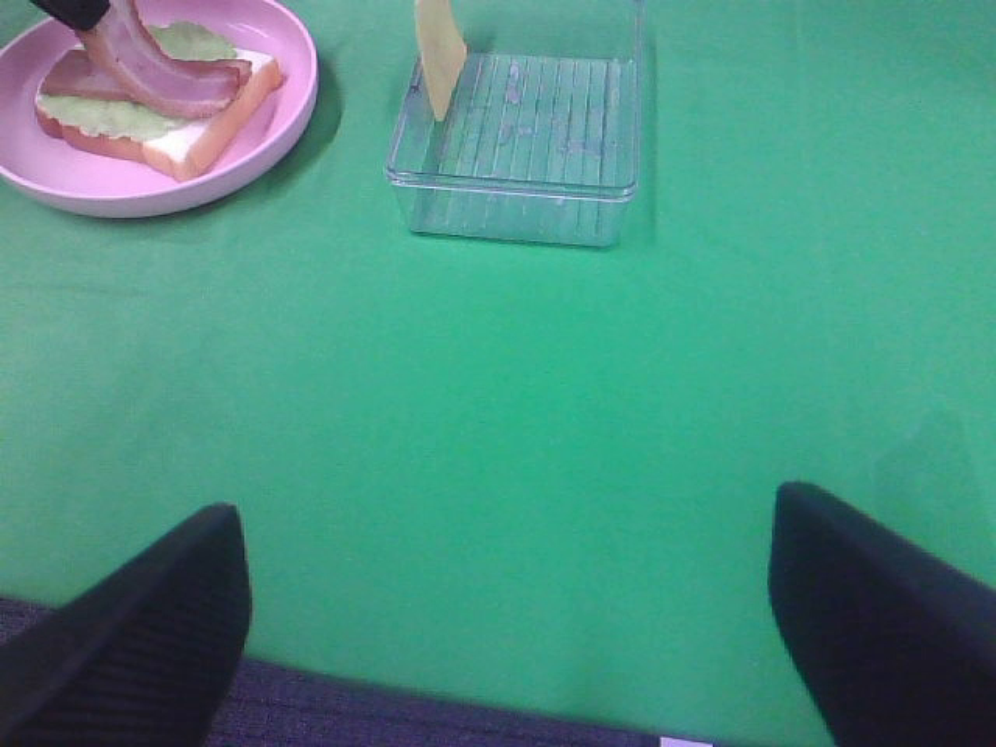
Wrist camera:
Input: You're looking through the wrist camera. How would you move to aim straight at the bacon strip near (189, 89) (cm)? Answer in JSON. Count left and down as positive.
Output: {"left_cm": 17.9, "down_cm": -4.8}
